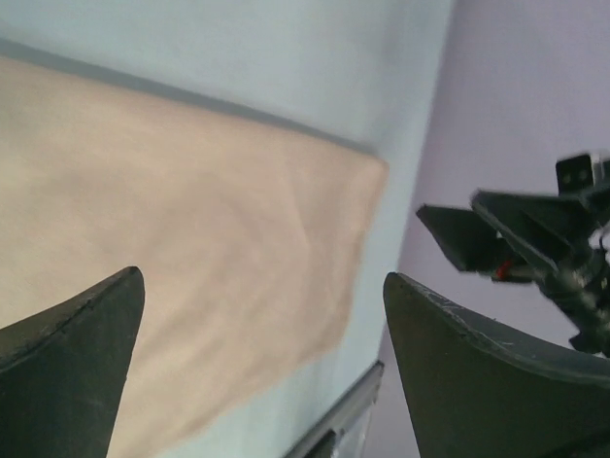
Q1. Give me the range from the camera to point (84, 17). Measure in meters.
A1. 0.174 meters

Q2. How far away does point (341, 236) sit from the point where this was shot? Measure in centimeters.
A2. 47.8 centimeters

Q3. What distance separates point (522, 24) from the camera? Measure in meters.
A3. 0.639 meters

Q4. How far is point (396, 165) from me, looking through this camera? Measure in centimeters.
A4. 58.7 centimeters

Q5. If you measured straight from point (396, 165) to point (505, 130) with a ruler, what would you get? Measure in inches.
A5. 8.2 inches

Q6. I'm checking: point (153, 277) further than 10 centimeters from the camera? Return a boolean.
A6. true

